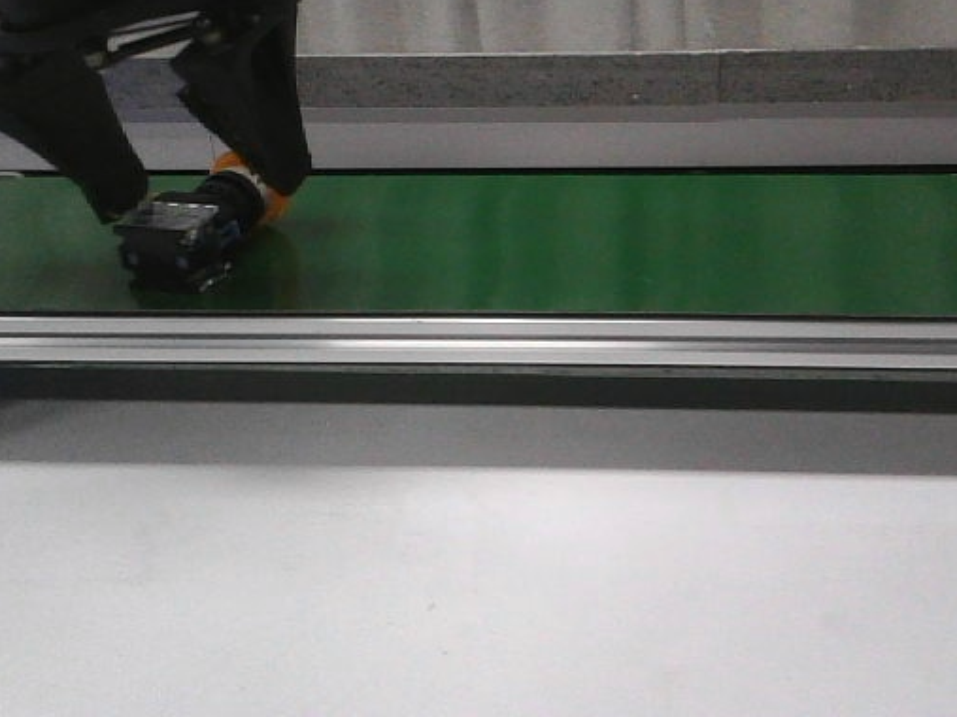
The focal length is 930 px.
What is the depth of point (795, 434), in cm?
39.4
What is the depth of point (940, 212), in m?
0.44
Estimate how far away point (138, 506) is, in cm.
35.8
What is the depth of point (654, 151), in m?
0.69
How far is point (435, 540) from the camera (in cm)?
34.1
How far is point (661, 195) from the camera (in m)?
0.46
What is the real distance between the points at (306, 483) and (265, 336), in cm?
6.1
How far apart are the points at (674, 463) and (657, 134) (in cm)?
35.4
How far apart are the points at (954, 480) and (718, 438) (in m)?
0.09
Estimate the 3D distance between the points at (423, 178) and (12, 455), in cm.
22.2
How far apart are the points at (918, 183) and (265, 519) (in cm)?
34.2
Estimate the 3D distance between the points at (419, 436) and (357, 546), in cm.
6.8
